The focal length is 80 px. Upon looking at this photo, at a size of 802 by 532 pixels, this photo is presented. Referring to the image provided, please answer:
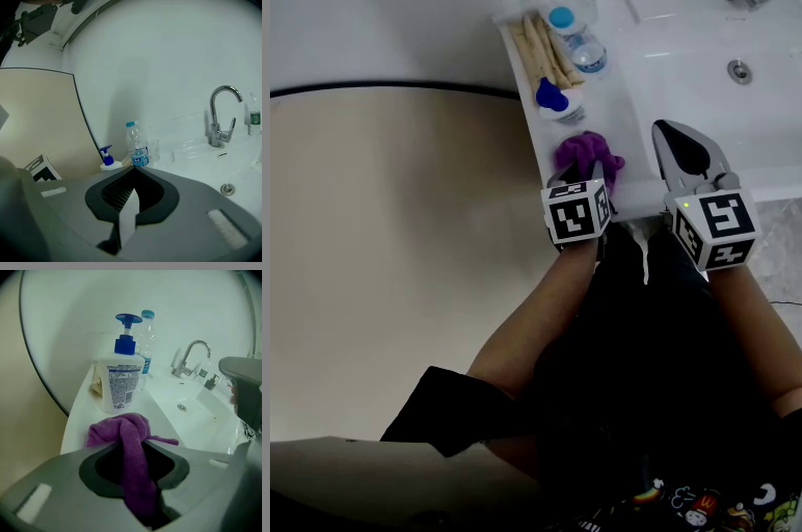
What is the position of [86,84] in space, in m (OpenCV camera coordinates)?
(-0.434, -0.437, 0.624)

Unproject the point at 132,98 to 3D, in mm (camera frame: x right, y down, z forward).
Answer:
(9, -199, 452)

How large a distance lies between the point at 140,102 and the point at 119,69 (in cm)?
28.5

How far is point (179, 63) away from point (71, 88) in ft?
3.221

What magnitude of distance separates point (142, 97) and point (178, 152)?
1.193 ft

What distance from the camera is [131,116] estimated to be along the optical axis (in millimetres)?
482

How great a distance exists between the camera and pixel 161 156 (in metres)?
0.389

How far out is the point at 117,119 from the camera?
53.1 centimetres

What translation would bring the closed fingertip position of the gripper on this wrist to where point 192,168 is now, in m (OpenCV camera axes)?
(0.266, 0.116, 0.157)

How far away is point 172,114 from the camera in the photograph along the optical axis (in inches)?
14.70

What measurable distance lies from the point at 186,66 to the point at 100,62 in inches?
25.58

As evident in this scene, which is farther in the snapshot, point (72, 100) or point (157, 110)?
point (72, 100)

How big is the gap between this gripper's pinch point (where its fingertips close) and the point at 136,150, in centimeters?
16.0

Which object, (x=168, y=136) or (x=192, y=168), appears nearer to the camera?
(x=192, y=168)

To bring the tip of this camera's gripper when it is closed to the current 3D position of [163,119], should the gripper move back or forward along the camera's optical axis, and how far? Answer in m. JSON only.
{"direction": "forward", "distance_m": 0.292}

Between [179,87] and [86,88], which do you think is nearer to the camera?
[179,87]

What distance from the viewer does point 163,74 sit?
344 mm

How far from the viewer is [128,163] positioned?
1.172 ft

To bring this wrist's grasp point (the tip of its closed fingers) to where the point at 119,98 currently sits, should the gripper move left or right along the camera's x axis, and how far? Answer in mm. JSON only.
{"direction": "left", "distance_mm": 80}

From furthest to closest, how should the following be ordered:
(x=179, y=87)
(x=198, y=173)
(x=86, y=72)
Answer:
1. (x=86, y=72)
2. (x=179, y=87)
3. (x=198, y=173)

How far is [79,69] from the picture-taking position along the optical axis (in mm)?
648

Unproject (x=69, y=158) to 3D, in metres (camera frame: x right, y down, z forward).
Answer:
(-0.477, 0.212, 0.505)

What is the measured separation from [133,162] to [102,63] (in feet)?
2.420

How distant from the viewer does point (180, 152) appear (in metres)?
0.344

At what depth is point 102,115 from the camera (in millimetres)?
588

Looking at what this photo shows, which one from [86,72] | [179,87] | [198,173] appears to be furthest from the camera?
[86,72]

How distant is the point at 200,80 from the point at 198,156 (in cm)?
38.2
